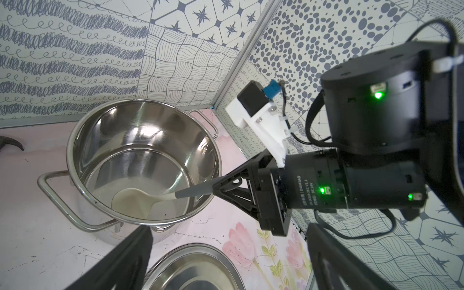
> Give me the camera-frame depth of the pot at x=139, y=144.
Close to 18.0 inches.
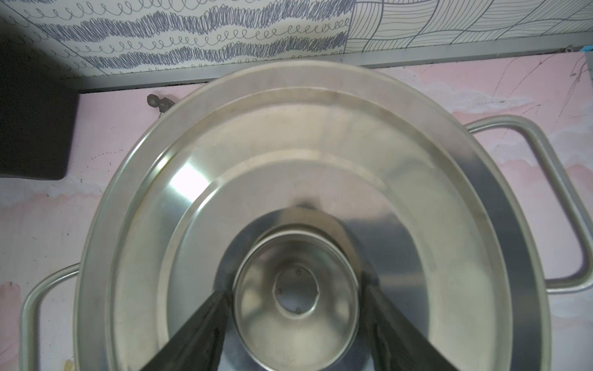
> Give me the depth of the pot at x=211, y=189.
Close to 4.6 inches.
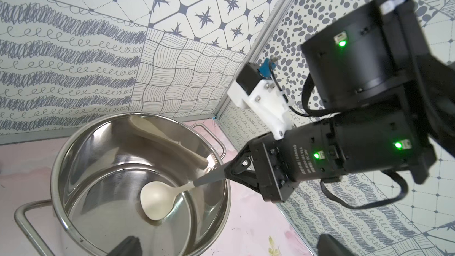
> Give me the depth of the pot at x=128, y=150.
Close to 16.2 inches.
